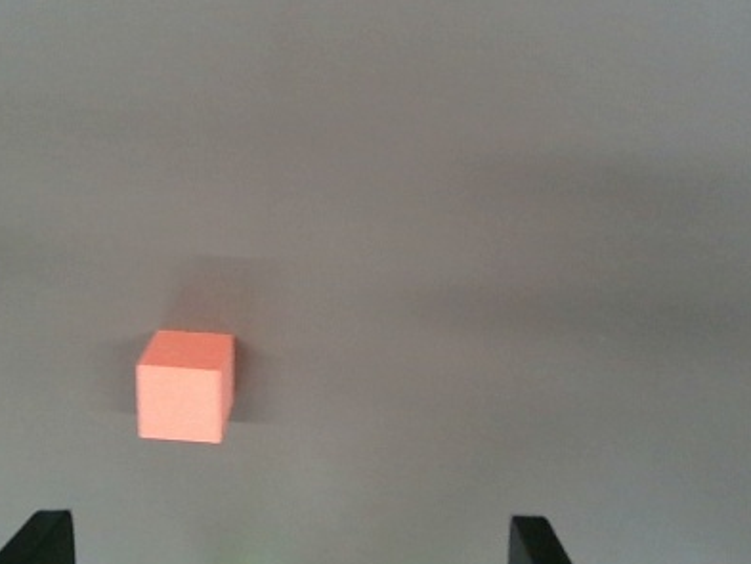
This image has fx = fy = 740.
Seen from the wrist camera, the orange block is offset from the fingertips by 0.102 m left.
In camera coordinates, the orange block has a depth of 0.536 m.
